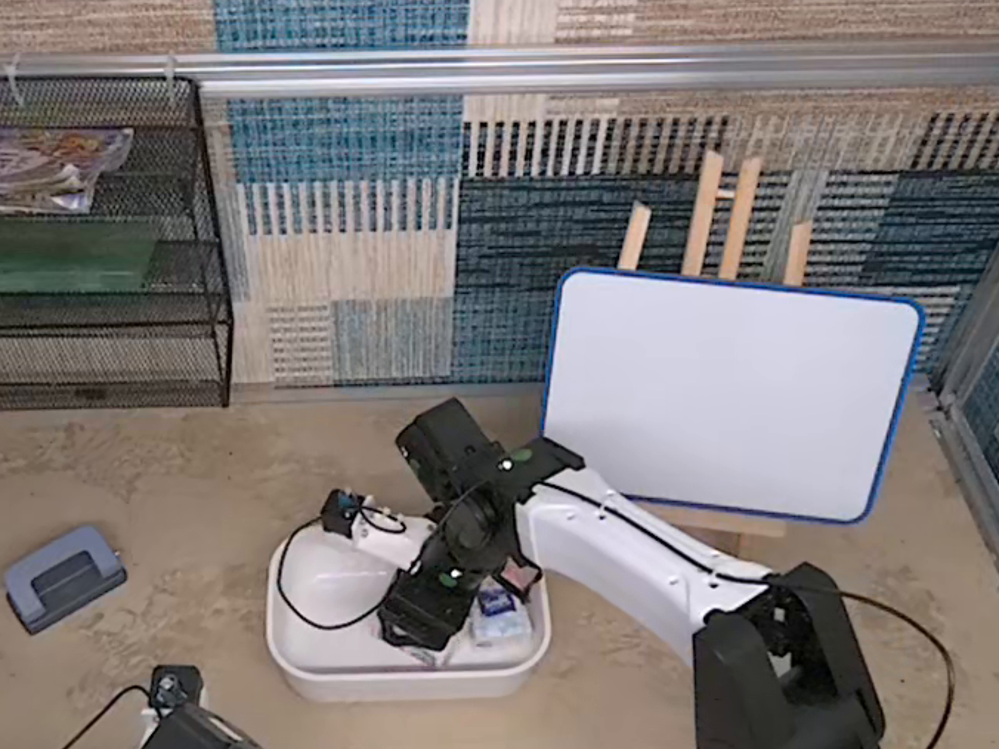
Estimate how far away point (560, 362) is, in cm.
98.4
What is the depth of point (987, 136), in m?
1.043
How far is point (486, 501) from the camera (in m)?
0.776
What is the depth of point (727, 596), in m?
0.641
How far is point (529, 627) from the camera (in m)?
1.006
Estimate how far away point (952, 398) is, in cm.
125.5
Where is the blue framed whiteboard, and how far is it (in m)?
(778, 396), 0.949 m
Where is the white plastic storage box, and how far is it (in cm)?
(330, 641), 101.6 cm
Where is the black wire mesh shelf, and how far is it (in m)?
(30, 243), 1.085 m
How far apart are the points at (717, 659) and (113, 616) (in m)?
0.622
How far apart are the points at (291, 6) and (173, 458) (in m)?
0.462
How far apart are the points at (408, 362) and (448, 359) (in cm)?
4.5
